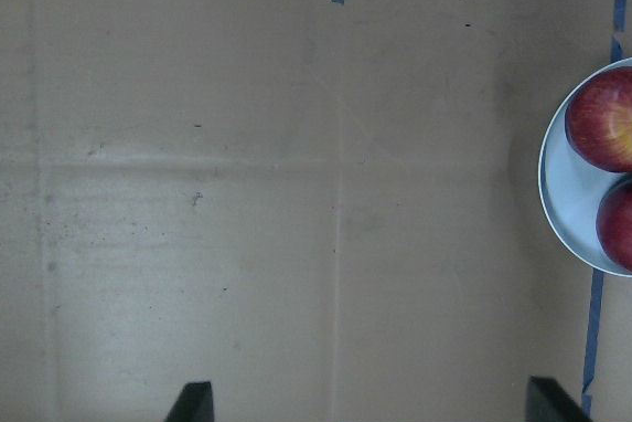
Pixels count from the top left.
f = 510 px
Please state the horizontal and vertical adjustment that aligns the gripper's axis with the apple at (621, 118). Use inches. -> right by 7.8 inches, up by 4.0 inches
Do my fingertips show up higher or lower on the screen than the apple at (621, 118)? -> lower
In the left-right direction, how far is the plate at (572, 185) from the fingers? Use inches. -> right by 7.7 inches
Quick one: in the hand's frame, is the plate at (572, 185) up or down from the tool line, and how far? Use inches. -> up by 2.0 inches
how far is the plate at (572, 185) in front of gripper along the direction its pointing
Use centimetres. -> 27.8 centimetres
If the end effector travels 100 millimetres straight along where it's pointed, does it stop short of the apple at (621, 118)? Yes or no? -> yes
